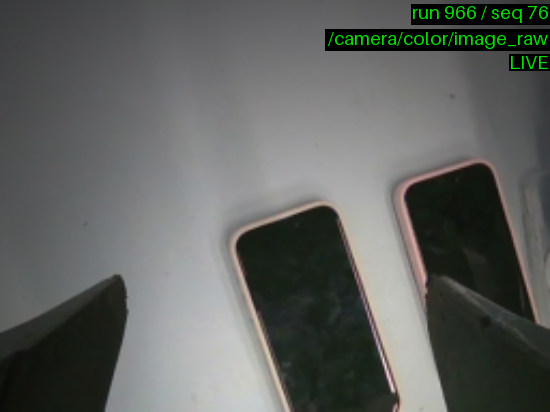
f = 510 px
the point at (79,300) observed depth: 12.4 cm
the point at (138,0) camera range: 31.8 cm
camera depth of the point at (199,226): 31.5 cm
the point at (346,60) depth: 34.2 cm
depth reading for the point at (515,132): 36.4 cm
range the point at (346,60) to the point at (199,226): 14.6 cm
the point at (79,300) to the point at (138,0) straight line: 24.6 cm
